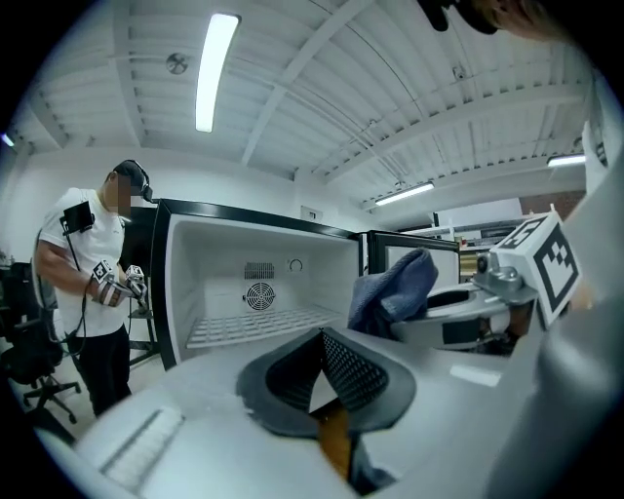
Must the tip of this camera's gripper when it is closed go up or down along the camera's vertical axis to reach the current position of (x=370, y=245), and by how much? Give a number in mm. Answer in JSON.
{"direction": "up", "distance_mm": 72}

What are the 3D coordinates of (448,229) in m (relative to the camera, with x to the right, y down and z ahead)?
(2.585, -0.465, 2.292)

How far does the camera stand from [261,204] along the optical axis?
225.8 centimetres

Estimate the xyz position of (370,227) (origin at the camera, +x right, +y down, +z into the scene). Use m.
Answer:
(1.500, -0.711, 3.909)

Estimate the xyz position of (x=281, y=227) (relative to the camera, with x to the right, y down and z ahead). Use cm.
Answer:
(-6.1, -4.4, 24.8)

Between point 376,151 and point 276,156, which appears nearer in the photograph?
point 376,151

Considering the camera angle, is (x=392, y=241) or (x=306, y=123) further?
(x=306, y=123)

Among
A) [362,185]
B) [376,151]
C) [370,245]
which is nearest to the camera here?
[370,245]

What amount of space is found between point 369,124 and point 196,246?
2220mm

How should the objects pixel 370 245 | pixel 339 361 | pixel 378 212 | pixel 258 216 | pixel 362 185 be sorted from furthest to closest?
pixel 378 212
pixel 362 185
pixel 370 245
pixel 258 216
pixel 339 361

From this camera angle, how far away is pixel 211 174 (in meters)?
1.793

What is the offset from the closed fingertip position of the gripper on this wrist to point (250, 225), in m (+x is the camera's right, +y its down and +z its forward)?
(-0.113, -0.097, 0.107)

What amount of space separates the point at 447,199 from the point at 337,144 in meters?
2.784

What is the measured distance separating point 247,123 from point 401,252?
227.1 cm

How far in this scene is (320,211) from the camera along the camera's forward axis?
2715 millimetres

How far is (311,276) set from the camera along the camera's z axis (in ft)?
1.599

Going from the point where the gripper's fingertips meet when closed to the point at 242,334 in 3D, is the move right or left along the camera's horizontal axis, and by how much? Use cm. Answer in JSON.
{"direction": "left", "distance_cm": 15.3}

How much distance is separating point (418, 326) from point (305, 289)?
1.396ft

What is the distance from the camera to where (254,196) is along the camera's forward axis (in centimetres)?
219.7

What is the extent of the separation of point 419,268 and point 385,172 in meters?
3.012

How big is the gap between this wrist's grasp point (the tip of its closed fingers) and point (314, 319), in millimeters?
275

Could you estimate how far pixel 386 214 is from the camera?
12.489 feet

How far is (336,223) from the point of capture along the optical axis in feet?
9.733

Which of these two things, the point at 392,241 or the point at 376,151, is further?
the point at 376,151

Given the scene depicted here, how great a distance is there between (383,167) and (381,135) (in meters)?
0.688

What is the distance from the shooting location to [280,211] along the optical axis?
2.439m

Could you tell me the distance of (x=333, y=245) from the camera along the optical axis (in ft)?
1.212
